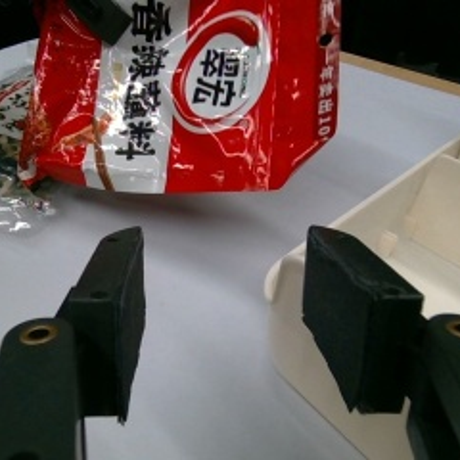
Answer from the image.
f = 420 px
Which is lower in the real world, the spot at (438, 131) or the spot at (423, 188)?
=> The spot at (438, 131) is lower.
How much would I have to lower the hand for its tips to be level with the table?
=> The tips are 11.2cm up.
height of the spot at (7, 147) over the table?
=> Its height is 2.3cm.
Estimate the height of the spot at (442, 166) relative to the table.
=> It's 6.0cm up.
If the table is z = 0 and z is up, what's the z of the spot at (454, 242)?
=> It's 1.9cm up.
